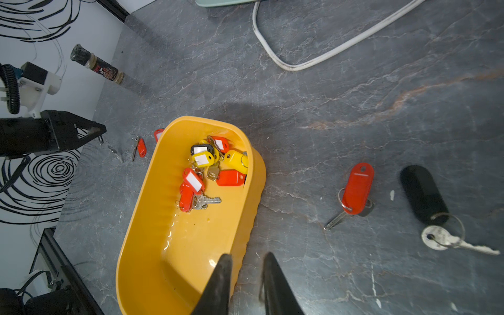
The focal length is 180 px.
(1) If the camera image were accidentally flipped horizontally twice, which side of the gripper would the red tag seen at [357, 188] be on, left or right?
A) left
B) right
Solution: B
(2) Were the round-headed black-tagged key seen at [426, 200] dragged directly toward the gripper, would it drift right or left in this view?
A) right
B) left
Solution: B
(3) To push the red-tagged key seen at [193, 180] away from the round-headed black-tagged key seen at [426, 200], which side of the red-tagged key seen at [193, 180] does my hand go on, right or left, from the camera's view?
A) left
B) right
Solution: B
(4) Trading the positions of the red tag seen at [357, 188] and the red-tagged key seen at [193, 180], which of them, the red-tagged key seen at [193, 180] or the red tag seen at [357, 188], moves to the right?
A) the red tag
B) the red-tagged key
Solution: B
(5) Should the photographer's focus distance for the red-tagged key seen at [193, 180] be set nearer or farther compared with that for the red tag seen at [357, 188]?
A) nearer
B) farther
Solution: B
